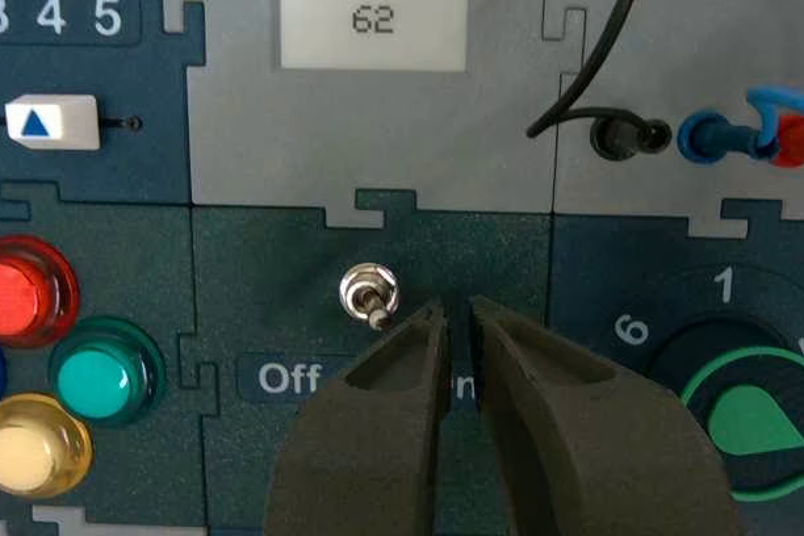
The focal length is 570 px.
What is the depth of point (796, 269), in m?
0.156
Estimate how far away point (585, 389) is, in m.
0.085
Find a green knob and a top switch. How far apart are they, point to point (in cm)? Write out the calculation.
Green knob: at (771, 424), depth ≈ 14.1 cm
Top switch: at (365, 296), depth ≈ 15.9 cm
Difference in the image plane ≈ 10.7 cm
Depth difference = 15.9 − 14.1 = 1.8 cm
Total distance = √(difference in the image plane² + depth difference²) = √(10.7² + 1.8²) = 10.9 cm
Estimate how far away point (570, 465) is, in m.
0.073
